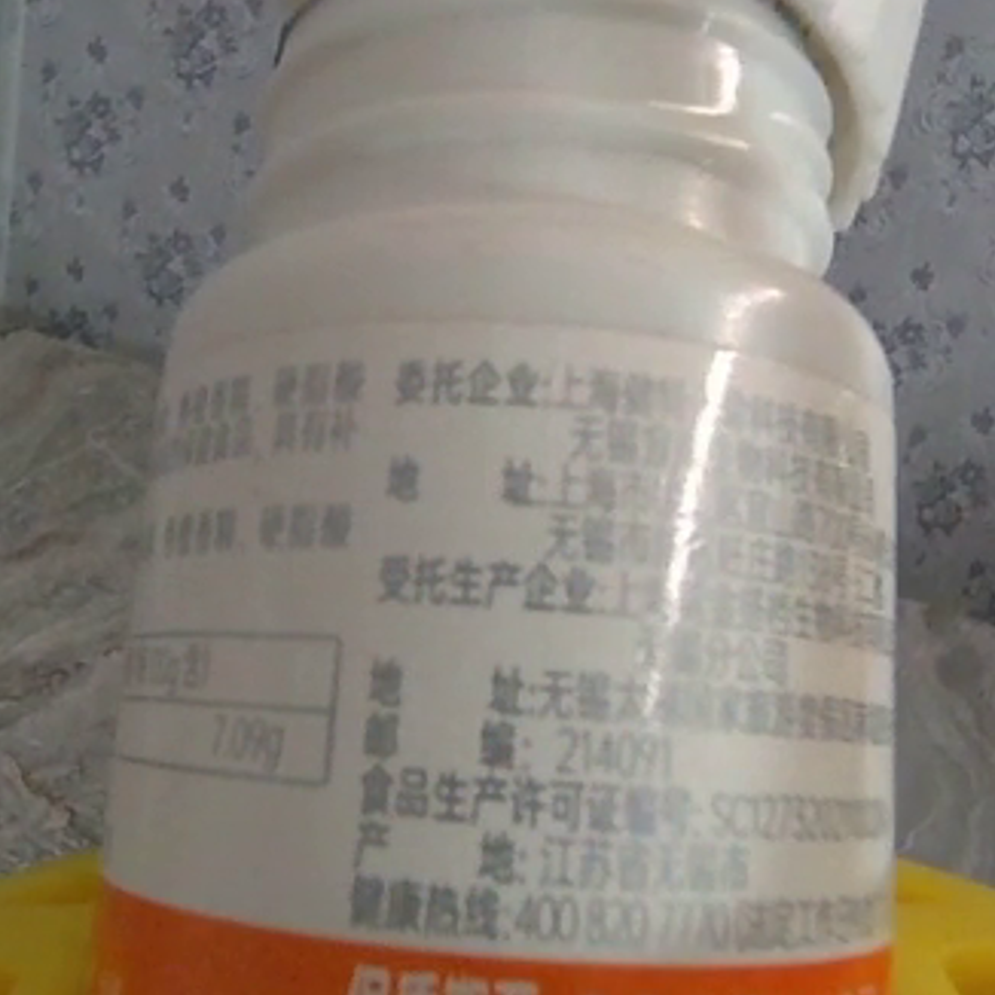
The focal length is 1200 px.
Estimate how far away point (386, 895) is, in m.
0.052
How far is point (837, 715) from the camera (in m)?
0.060
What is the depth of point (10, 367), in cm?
61.5
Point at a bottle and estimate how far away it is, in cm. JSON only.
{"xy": [499, 856], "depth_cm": 5.2}
